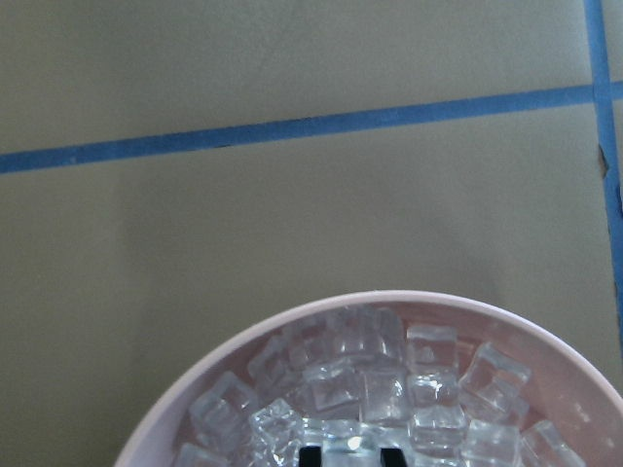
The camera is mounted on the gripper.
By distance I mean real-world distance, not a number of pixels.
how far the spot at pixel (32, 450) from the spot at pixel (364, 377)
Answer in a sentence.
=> As the crow flies, the spot at pixel (32, 450) to the spot at pixel (364, 377) is 18.5cm.
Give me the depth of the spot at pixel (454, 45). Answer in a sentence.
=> The spot at pixel (454, 45) sits 24.6cm from the camera.
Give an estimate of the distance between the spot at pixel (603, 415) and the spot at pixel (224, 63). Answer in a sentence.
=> The spot at pixel (603, 415) and the spot at pixel (224, 63) are 23.2cm apart.
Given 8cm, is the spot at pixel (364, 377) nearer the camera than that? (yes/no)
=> no
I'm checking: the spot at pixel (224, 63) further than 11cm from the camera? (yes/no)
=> yes
